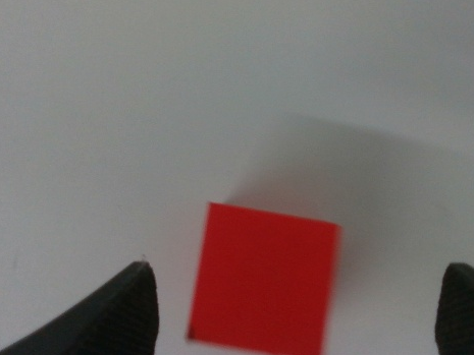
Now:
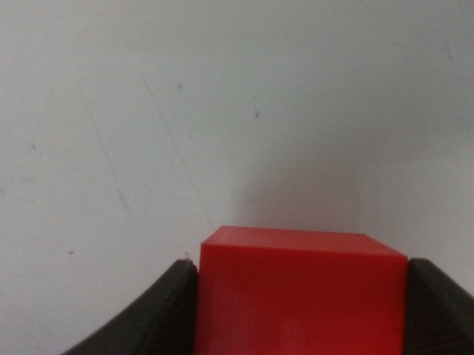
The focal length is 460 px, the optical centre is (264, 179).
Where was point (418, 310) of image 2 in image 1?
on the gripper
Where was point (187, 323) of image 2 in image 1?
on the gripper
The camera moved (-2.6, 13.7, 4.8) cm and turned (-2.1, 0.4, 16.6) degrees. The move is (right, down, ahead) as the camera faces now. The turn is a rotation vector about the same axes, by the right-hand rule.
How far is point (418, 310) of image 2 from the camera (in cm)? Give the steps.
Same point in image 1: it moves with the camera, so can't triangulate
Depth ≈ 10.5 cm
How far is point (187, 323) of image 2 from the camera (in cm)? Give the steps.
Same point in image 1: it moves with the camera, so can't triangulate
Depth ≈ 10.6 cm
